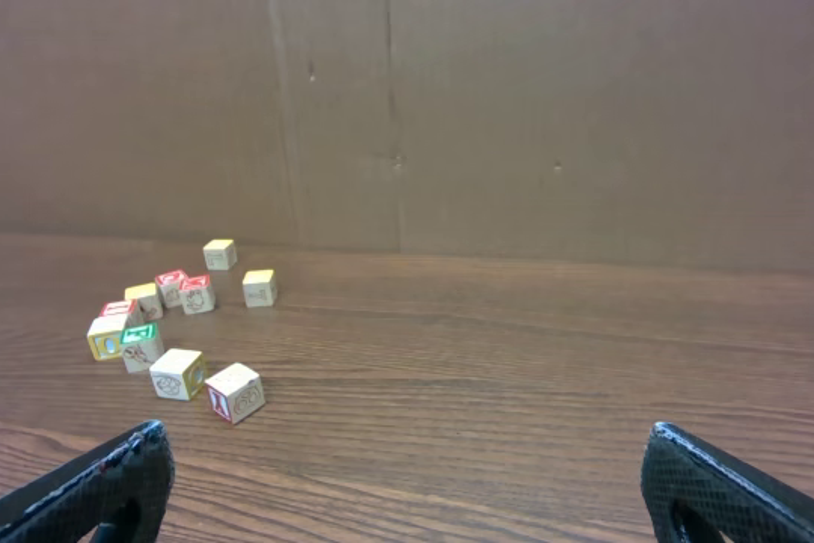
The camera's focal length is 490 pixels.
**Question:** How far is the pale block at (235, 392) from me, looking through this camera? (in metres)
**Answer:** 0.362 m

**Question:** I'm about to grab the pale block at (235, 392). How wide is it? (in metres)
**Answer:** 0.041 m

